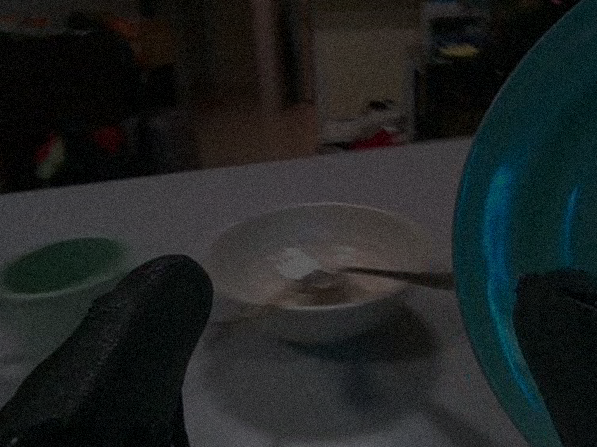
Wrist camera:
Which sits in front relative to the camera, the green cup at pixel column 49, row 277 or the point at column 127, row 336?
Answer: point at column 127, row 336
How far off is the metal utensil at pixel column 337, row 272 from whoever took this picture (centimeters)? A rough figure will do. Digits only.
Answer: 37
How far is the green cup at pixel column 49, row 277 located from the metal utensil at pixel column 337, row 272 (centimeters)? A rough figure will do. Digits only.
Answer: 20
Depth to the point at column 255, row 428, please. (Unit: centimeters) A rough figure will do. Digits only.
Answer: 28
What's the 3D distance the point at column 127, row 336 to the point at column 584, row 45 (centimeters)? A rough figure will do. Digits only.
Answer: 18
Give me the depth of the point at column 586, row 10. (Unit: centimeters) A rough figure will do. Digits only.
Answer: 16
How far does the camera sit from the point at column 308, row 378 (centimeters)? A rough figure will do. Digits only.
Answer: 32
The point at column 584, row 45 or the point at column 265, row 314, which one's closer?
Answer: point at column 584, row 45
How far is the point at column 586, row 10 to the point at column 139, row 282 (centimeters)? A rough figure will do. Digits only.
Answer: 17
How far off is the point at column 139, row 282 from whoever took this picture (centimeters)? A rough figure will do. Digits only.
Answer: 8
